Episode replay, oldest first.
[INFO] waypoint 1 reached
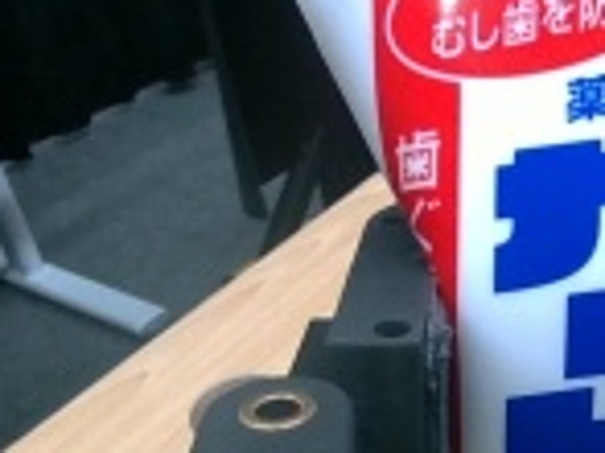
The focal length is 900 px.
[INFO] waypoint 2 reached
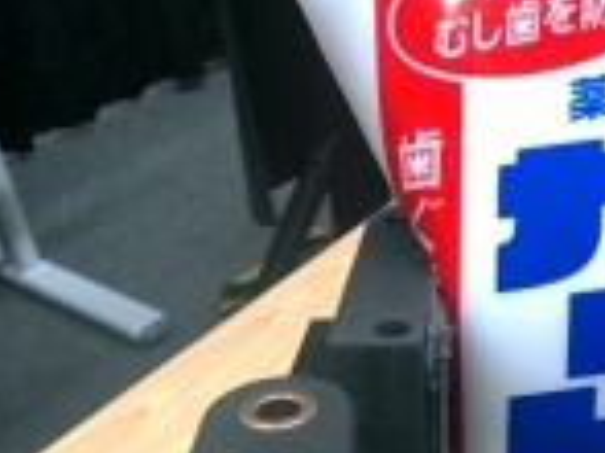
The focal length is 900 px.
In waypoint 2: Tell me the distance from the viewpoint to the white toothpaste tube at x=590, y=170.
~7.9 centimeters
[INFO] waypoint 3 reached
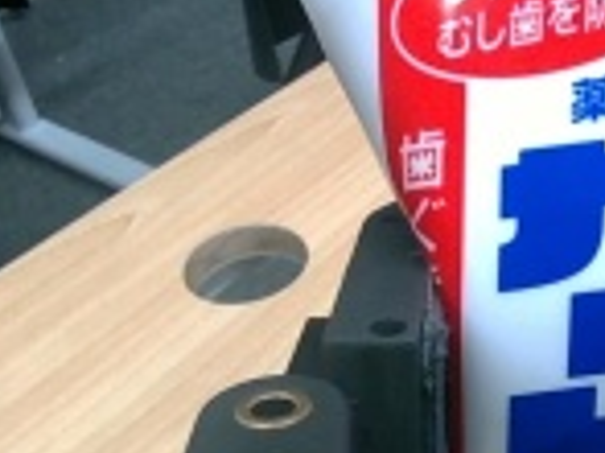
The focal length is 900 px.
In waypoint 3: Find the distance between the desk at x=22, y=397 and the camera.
~34.0 centimeters
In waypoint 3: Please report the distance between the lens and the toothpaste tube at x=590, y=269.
~8.3 centimeters
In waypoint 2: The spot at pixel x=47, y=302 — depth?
~175.4 centimeters
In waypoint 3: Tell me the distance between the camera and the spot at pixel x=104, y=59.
~203.6 centimeters
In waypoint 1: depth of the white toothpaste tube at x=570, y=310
~8.5 centimeters
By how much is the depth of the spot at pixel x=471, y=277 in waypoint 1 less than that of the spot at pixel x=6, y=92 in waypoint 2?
217.4 centimeters
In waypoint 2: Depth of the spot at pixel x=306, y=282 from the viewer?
~52.6 centimeters
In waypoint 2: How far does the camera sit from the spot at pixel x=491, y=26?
~7.6 centimeters
